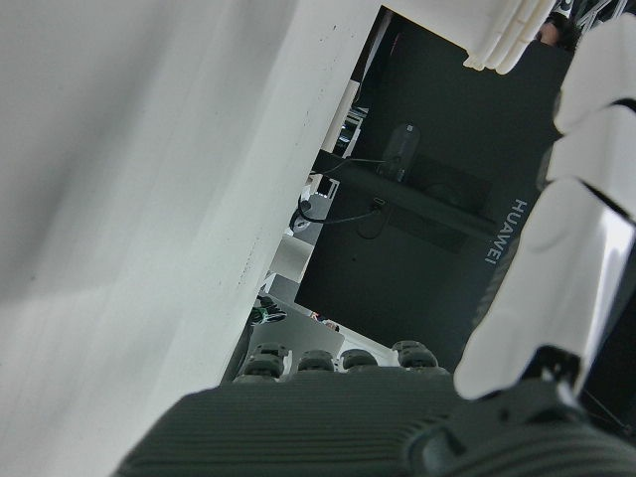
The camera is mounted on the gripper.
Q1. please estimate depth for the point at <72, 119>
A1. Looks like 0.130 m.

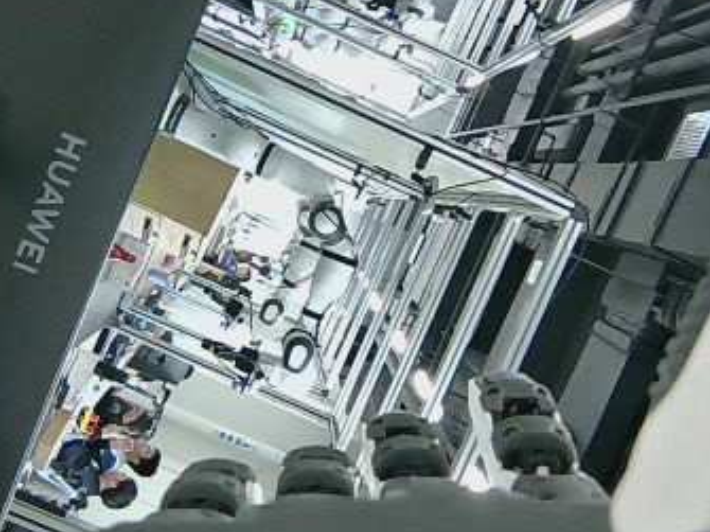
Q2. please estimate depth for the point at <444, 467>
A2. Looks like 0.207 m.

